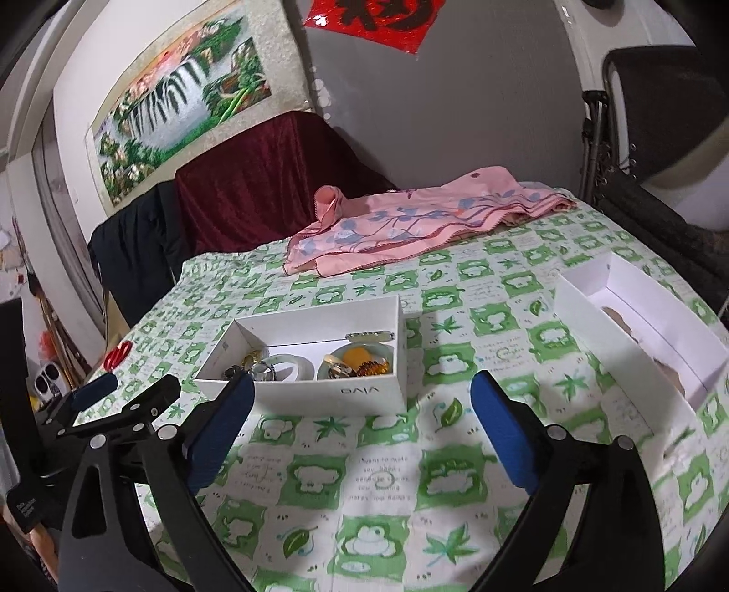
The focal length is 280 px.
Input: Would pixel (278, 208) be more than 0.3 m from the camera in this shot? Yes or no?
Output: yes
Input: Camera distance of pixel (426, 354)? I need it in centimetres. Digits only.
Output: 23.6
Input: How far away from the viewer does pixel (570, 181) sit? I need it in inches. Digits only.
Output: 23.4
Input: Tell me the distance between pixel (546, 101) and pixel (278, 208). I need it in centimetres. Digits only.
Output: 77.3
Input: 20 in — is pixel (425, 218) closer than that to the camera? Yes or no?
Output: yes
